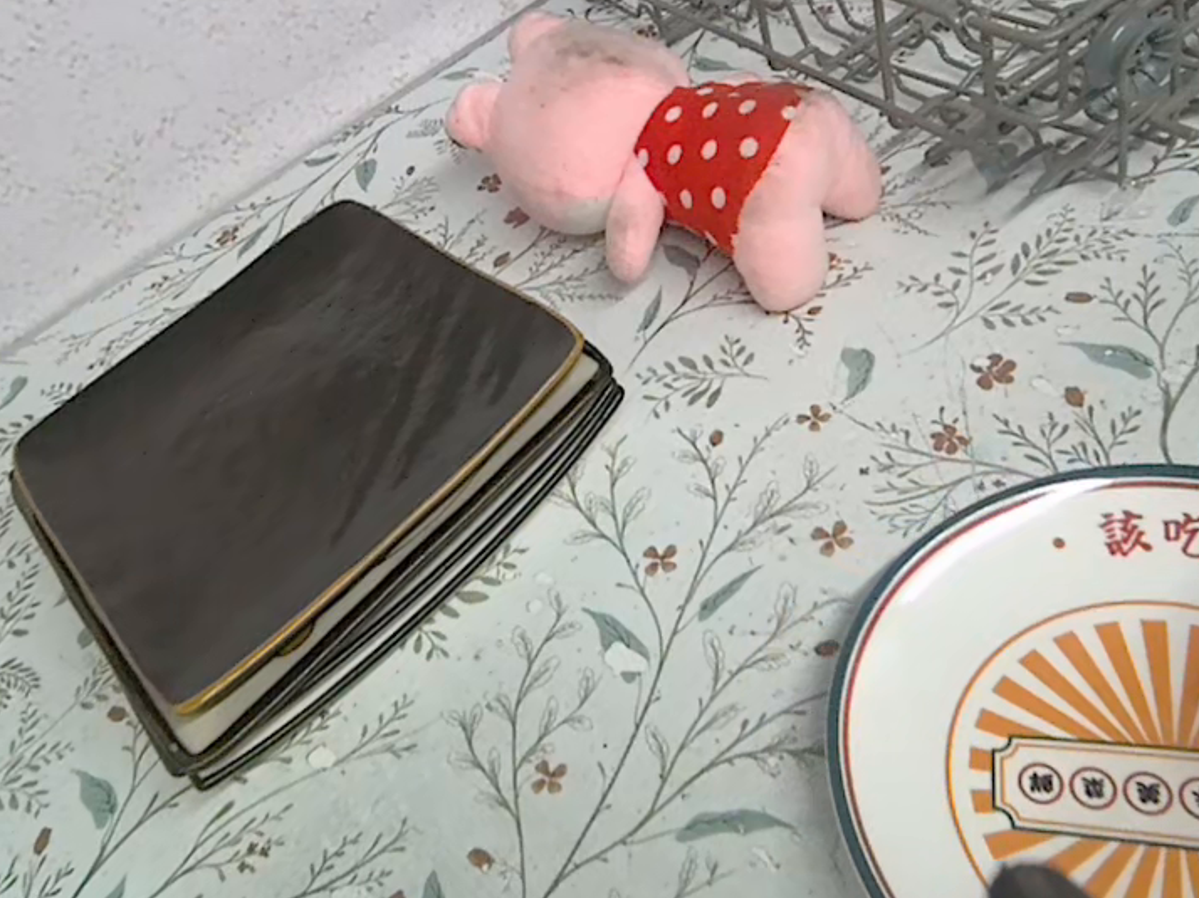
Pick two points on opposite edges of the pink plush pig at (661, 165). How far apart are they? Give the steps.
True span ≈ 9.2 cm
Edges: (624, 282), (689, 79)
Span in the image = sqrt((689 - 624)^2 + (282 - 79)^2) = 213 px
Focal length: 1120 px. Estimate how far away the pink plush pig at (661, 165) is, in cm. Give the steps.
Distance from the camera = focal length * true span / span in the image = 1120 * 9.2 / 213 = 48.4 cm
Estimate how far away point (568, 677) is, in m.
0.405
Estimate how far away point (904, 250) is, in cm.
49.7
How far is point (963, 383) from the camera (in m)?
0.436
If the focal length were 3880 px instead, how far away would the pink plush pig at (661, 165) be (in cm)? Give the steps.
Distance from the camera = focal length * true span / span in the image = 3880 * 9.2 / 213 = 167.6 cm
